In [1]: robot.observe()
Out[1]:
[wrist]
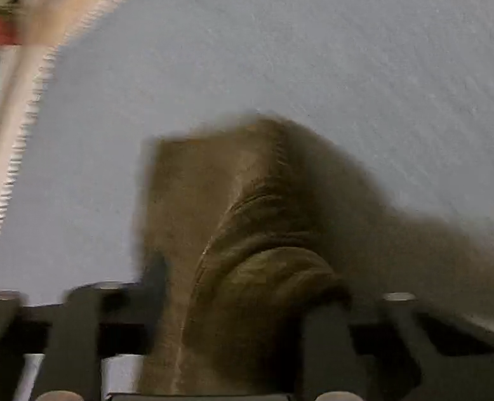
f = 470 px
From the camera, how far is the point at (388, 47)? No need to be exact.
0.19 m
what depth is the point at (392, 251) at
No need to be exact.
0.16 m
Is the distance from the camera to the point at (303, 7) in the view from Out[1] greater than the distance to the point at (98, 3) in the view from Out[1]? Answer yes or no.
No
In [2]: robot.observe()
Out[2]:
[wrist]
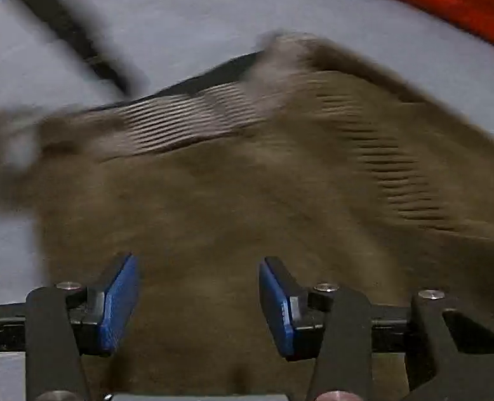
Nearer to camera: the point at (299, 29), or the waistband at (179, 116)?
The waistband at (179, 116)
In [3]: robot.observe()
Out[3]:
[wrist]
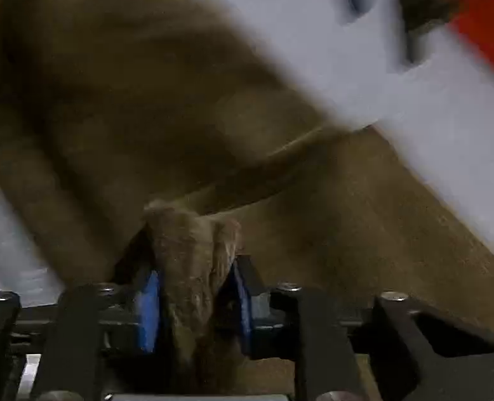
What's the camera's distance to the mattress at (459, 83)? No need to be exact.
0.68 m
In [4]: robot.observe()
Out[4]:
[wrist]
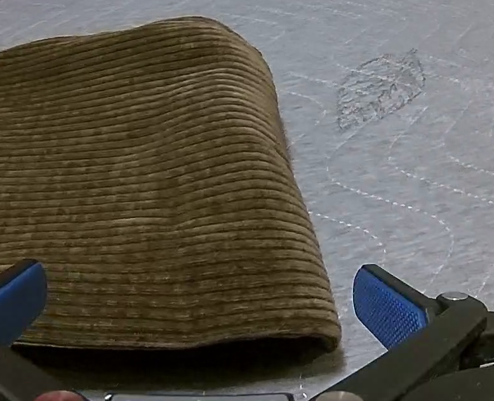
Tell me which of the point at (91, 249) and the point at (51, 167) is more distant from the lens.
The point at (51, 167)
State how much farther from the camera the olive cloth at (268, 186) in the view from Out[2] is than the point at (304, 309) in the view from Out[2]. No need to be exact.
0.22 m
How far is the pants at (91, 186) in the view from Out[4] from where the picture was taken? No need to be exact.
0.27 m
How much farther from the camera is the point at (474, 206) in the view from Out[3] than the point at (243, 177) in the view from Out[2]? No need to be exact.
0.13 m
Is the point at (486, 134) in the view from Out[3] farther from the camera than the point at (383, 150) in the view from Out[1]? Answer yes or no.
Yes
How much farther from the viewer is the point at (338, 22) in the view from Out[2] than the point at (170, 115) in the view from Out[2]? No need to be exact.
0.36 m
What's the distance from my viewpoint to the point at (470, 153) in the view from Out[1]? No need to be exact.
0.14 m
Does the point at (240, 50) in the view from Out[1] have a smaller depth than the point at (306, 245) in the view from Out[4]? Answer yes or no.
No
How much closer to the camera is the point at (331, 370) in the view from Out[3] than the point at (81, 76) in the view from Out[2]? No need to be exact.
0.38 m
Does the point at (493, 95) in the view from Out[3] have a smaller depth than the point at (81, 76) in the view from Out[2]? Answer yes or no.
No
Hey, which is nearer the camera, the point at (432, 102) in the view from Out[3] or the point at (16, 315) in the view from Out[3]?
The point at (16, 315) in the view from Out[3]
